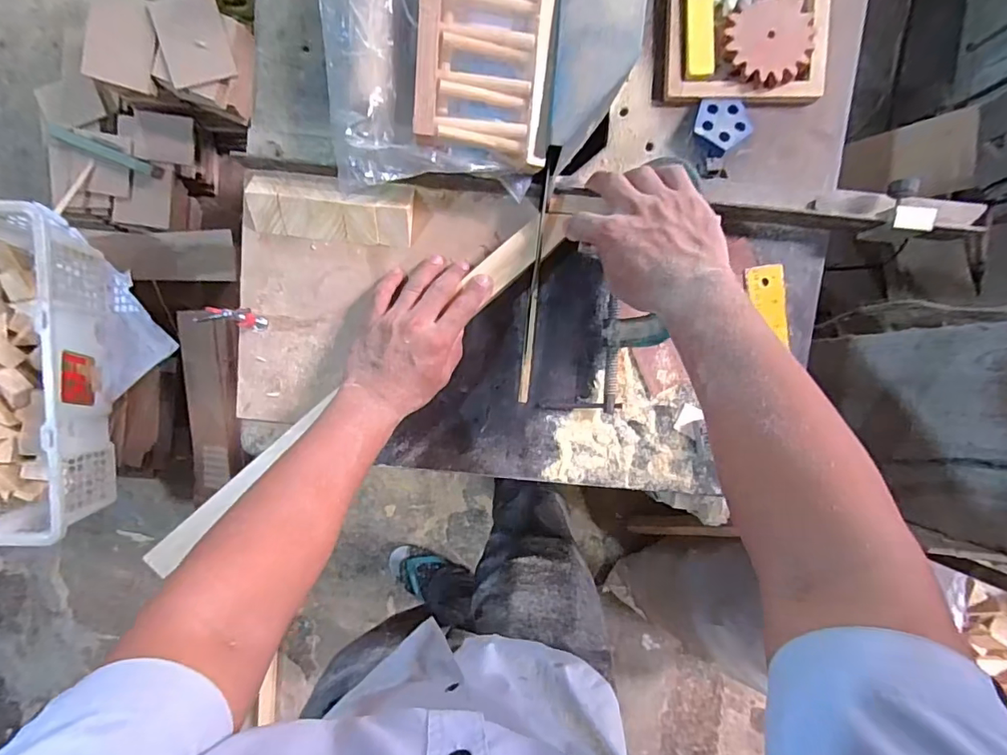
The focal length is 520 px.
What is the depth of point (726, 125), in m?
0.513
